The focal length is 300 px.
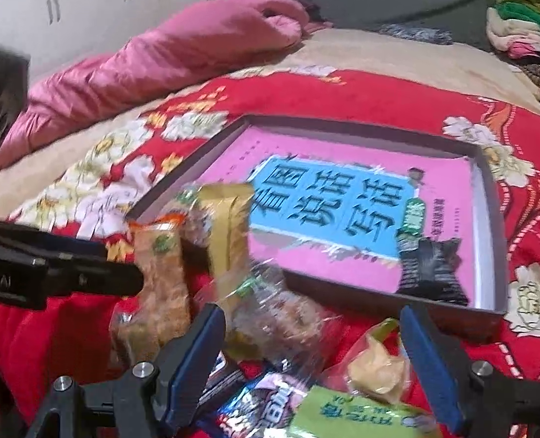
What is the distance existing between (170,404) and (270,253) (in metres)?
0.17

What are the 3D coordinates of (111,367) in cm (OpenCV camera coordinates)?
(-11.8, 10.2, 17.6)

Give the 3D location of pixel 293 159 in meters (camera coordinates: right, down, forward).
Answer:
(0.025, -0.068, 0.339)

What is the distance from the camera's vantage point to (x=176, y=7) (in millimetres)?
2216

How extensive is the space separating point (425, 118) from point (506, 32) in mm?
1422

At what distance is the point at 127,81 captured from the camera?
654 mm

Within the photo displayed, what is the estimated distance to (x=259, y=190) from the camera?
0.30 m

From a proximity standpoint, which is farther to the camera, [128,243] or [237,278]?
[128,243]

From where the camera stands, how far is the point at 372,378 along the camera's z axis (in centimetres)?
13.0

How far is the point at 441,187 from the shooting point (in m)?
0.26

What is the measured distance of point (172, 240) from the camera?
0.19 m

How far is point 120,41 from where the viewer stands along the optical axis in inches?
81.88

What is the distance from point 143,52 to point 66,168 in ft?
1.29

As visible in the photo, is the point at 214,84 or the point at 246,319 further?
the point at 214,84

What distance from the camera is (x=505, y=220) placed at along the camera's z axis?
0.690 ft

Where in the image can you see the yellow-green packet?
[368, 406]

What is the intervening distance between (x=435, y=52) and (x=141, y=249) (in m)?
1.32

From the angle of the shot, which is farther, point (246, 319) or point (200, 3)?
point (200, 3)
